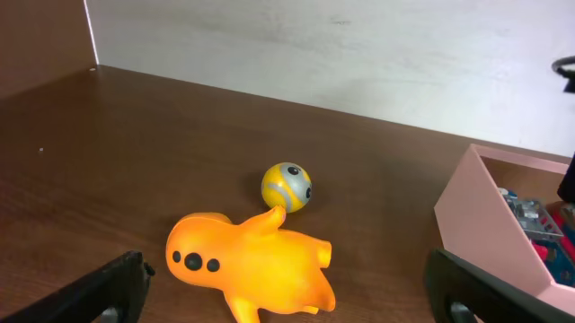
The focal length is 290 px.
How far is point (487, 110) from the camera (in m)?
0.555
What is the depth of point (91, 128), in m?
0.437
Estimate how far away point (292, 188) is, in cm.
30.7
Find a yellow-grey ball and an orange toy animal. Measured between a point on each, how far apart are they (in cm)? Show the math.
Yellow-grey ball: pixel (287, 187), depth ≈ 30.6 cm
Orange toy animal: pixel (252, 264), depth ≈ 21.4 cm
Offset across the image ≈ 5.5 cm
Depth offset = 30.6 − 21.4 = 9.2 cm
Distance = √(offset across the image² + depth offset²) = √(5.5² + 9.2²) = 10.7 cm
